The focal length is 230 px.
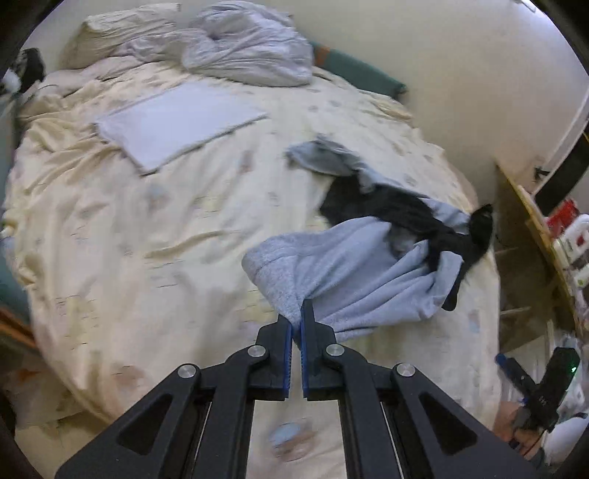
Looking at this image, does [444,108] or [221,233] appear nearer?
[221,233]

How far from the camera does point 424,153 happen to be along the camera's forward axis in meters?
0.796

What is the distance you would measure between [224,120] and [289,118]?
19.3 centimetres

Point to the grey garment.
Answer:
[353,272]

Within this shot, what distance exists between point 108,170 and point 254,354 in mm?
393

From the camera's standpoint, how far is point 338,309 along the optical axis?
0.499 feet

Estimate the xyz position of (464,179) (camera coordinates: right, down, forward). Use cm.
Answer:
(83.5, -33.1, 86.0)

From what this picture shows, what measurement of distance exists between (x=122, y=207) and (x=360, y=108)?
970mm

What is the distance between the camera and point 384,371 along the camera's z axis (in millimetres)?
67

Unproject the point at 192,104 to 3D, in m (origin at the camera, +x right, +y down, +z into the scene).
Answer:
(-0.265, -0.369, 0.458)

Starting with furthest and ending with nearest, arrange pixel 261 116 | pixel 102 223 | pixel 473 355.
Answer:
pixel 261 116, pixel 473 355, pixel 102 223

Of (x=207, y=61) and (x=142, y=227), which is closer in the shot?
(x=142, y=227)

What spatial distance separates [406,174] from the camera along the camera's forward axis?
0.582 m

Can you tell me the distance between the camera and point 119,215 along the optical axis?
0.237m

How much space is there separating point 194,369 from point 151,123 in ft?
1.730

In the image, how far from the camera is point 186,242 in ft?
0.834

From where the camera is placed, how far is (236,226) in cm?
30.0

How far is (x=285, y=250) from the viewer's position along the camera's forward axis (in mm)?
154
